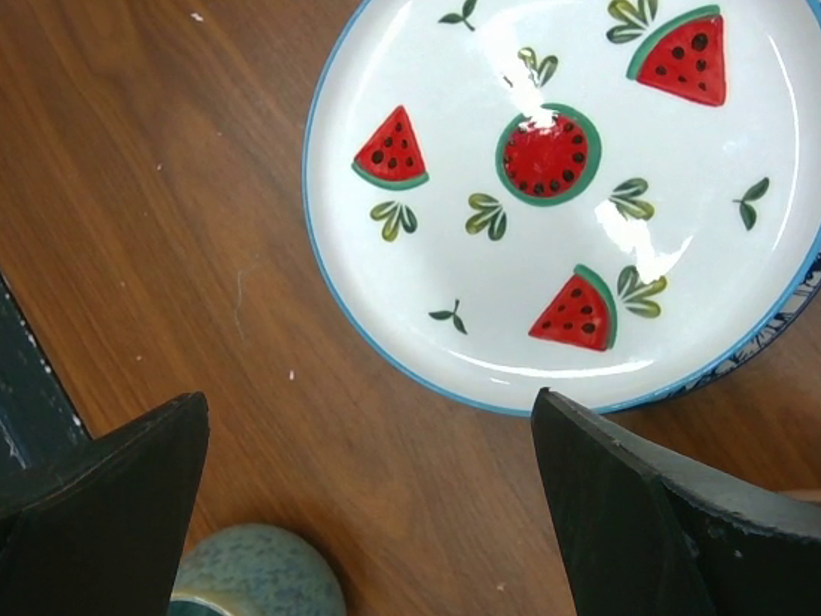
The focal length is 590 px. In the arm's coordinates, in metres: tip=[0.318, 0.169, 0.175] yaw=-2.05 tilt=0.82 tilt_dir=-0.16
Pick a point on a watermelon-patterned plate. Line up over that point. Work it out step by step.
Watermelon-patterned plate: pixel (571, 174)
Going straight down, the gripper lands at: (455, 347)
Offset right in the picture ≈ 0.047 m
Offset up in the picture ≈ 0.073 m
Picture right, in the arm's axes = (cos(yaw), sin(yaw)) = (cos(-2.05), sin(-2.05)) = (-0.461, -0.887)
Picture up, in the arm's axes = (-sin(yaw), cos(yaw)) = (0.887, -0.461)
Move = offset right × picture right + offset up × picture up = 0.047 × (-0.461, -0.887) + 0.073 × (0.887, -0.461) = (0.043, -0.075) m
Goal = tip + move = (0.318, 0.169) + (0.043, -0.075) = (0.361, 0.094) m
Length of the move = √(0.043² + (-0.075)²) = 0.086 m
Lined up before moving (within 0.02 m)? 0.086 ≥ 0.02, so no
